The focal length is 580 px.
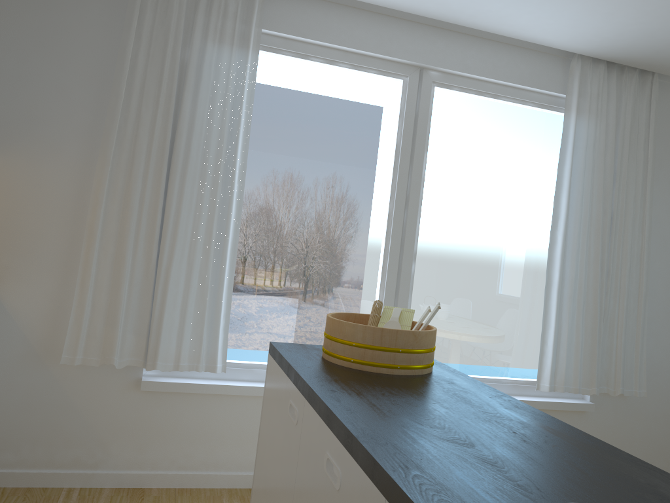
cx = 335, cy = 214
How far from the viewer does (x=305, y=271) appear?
330 centimetres

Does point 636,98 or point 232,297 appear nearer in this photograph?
point 232,297

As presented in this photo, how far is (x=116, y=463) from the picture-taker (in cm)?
291

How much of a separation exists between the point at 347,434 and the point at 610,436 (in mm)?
3236

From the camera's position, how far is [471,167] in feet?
11.8

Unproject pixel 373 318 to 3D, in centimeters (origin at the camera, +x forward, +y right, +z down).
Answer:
(207, 14, 37)

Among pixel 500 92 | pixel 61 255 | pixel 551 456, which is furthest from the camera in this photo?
pixel 500 92

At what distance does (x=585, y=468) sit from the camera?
110cm

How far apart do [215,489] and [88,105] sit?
2.08 meters

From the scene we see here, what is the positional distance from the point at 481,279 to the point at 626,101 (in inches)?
59.4

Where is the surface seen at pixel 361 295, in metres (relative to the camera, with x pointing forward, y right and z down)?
(3.39, 0.16, 0.47)

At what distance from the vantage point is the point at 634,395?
12.1ft

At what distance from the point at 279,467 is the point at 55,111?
211 centimetres

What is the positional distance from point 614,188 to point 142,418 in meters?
3.11

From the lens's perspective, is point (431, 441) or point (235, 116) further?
point (235, 116)

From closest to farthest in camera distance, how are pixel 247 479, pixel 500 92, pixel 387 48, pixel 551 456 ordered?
pixel 551 456
pixel 247 479
pixel 387 48
pixel 500 92

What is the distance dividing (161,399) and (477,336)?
6.19ft

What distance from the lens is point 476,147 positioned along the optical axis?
362 centimetres

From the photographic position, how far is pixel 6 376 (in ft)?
9.16

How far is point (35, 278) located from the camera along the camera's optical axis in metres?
2.84

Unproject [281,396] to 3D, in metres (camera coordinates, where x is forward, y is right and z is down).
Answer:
(1.82, -0.17, 0.57)

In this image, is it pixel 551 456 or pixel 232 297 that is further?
pixel 232 297

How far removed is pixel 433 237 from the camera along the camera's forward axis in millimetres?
3523
